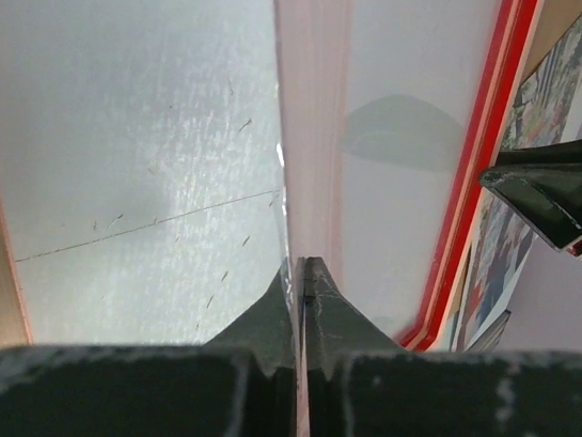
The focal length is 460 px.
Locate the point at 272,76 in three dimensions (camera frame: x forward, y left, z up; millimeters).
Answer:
(155, 6, 48)

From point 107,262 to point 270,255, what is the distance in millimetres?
76

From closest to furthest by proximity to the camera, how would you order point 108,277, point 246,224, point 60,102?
point 60,102 → point 108,277 → point 246,224

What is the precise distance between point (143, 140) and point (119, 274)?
4.1 centimetres

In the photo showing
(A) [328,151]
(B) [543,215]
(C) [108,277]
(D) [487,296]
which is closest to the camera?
(C) [108,277]

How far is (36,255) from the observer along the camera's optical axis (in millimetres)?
118

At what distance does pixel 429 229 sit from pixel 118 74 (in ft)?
0.881

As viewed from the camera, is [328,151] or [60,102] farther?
[328,151]

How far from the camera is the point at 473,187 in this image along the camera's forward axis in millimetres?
341

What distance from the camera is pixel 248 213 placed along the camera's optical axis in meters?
0.174

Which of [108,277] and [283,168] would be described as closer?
[108,277]

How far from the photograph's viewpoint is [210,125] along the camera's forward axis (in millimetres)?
144

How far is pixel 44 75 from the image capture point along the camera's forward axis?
4.02 inches

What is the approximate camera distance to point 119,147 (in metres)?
0.123

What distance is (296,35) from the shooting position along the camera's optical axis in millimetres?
155

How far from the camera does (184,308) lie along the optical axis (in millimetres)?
167

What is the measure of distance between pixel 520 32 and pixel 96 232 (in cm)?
28.5

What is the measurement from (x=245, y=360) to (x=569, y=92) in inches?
23.82

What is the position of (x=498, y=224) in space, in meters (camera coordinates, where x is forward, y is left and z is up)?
(0.485, -0.223, -0.007)

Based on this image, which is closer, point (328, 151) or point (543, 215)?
point (328, 151)

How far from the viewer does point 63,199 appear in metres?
0.117

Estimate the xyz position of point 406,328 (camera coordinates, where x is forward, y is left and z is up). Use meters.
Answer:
(0.392, -0.099, -0.094)

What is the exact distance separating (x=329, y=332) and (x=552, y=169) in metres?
0.289
